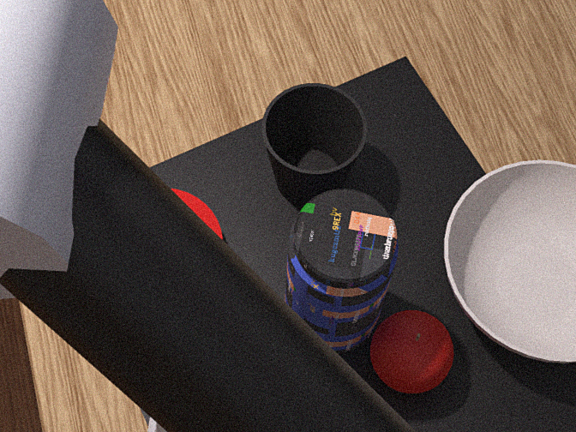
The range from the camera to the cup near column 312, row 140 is 0.883 meters.
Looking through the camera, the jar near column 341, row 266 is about 0.683 meters away.
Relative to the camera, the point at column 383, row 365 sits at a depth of 0.768 meters.
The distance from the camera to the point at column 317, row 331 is 0.769 meters.
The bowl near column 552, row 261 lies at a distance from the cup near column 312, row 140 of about 0.230 meters.
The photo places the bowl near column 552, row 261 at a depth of 0.853 meters.
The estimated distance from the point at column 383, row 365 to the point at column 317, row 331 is 0.057 meters.
